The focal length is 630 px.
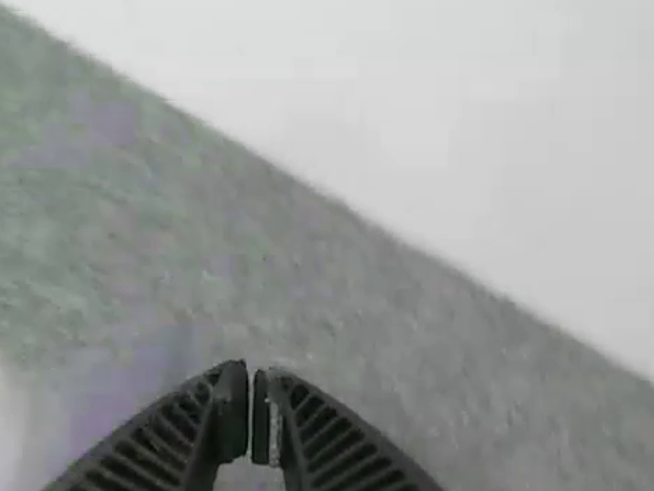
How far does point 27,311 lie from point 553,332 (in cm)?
34.8

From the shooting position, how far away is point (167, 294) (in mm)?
352

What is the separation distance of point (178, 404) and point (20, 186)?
29.0cm

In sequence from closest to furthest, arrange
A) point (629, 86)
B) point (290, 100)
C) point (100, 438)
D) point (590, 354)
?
point (100, 438) → point (629, 86) → point (290, 100) → point (590, 354)

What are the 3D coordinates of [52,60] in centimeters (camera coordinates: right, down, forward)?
(-17.7, -11.9, 40.6)

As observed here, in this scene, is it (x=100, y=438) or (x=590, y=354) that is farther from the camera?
(x=590, y=354)

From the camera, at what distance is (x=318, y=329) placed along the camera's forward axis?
380mm

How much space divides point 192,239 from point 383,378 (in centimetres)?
14.2

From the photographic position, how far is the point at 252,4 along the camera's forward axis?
1.199 ft

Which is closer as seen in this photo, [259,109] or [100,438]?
[100,438]

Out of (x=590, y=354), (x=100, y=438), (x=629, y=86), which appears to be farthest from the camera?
(x=590, y=354)

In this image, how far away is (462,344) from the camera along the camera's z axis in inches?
16.51

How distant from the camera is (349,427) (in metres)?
0.107

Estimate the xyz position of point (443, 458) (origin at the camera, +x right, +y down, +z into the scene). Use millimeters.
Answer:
(67, 124, 368)

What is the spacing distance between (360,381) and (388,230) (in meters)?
0.121

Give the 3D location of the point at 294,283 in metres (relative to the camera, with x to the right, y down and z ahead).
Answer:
(-0.020, 0.024, 0.392)

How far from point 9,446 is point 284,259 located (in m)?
0.186

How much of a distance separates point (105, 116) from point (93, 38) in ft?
0.188

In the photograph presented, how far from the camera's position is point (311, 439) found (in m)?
0.104

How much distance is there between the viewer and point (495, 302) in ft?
1.485

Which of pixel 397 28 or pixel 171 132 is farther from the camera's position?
pixel 171 132

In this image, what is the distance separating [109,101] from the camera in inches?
16.06

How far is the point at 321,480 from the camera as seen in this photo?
9.5 centimetres
